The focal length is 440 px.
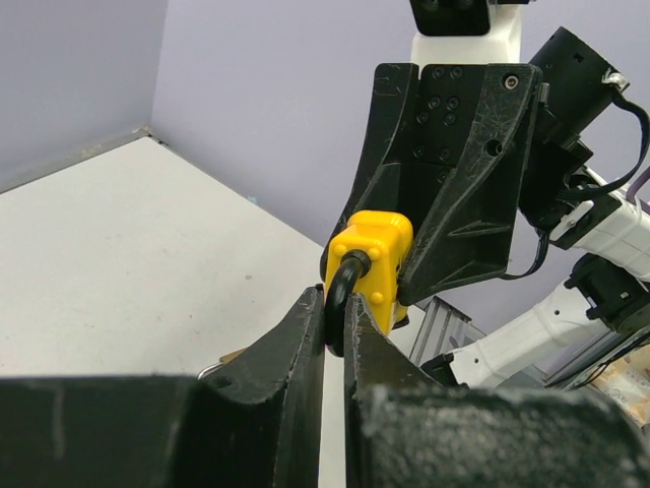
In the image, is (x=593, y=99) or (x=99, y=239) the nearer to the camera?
(x=593, y=99)

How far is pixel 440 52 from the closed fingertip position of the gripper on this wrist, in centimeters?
15.6

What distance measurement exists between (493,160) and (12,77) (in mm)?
750

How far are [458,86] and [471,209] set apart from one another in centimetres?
6.5

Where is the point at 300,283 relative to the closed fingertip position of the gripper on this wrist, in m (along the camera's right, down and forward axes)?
(-0.049, 0.053, 0.668)

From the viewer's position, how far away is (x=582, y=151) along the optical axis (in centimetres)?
28.5

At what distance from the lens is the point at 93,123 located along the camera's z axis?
869 mm

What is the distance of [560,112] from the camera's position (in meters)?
0.257

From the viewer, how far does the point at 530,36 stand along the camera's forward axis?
66.1 cm

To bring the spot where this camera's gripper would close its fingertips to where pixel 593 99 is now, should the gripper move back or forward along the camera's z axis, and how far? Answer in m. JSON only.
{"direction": "forward", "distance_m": 0.100}

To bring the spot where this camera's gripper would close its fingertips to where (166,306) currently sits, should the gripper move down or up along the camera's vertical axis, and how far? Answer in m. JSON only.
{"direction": "down", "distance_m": 0.076}

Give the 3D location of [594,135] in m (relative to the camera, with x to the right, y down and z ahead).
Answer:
(0.438, -0.176, 0.686)

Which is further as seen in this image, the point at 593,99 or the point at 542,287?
the point at 542,287

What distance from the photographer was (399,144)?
0.222 meters

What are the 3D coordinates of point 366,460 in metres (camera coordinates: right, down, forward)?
(0.003, 0.016, 0.032)

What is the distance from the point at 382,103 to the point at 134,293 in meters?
0.572

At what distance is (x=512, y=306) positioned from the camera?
2.805 feet

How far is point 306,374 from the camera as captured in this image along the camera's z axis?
0.273 feet

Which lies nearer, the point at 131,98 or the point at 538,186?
the point at 538,186

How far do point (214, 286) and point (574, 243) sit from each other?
0.563m

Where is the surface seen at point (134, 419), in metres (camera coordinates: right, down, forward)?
(-0.014, 0.013, 0.032)

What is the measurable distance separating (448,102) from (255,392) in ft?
0.640

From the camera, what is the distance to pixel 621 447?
0.096ft

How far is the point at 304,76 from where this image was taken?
2.676ft

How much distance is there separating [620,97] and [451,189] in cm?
15.2

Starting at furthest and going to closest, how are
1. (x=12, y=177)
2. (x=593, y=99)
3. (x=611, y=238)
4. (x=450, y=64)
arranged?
(x=12, y=177), (x=611, y=238), (x=593, y=99), (x=450, y=64)

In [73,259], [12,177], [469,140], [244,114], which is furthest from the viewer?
[244,114]
